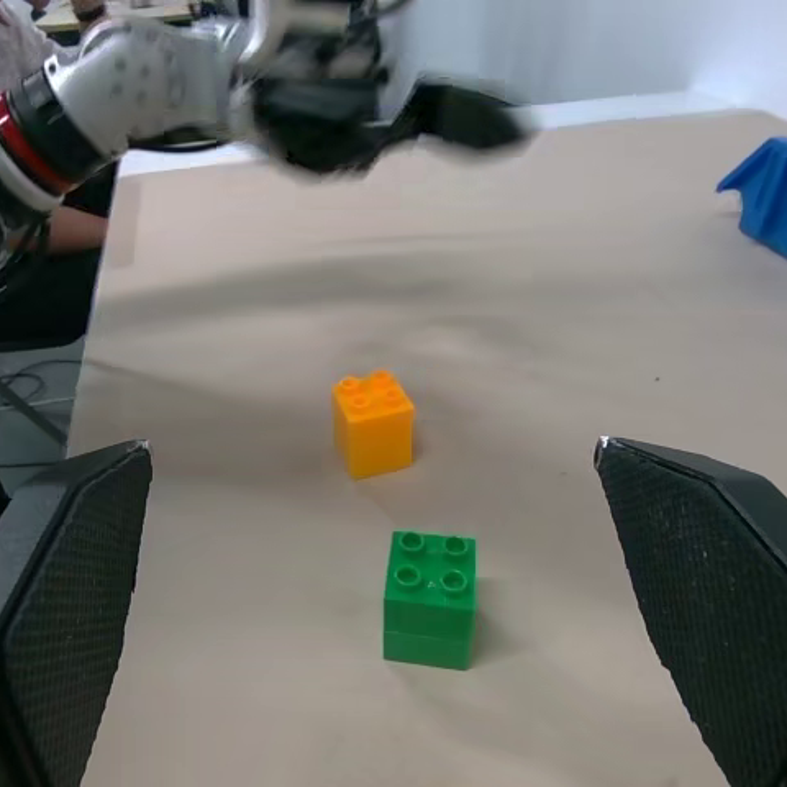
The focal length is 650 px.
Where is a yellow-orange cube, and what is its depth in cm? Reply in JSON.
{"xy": [374, 413], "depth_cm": 29.5}
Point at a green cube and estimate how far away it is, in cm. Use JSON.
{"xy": [428, 597], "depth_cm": 21.7}
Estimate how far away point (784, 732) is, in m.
0.063
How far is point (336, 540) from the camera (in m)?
0.277
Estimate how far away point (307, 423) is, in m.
0.344
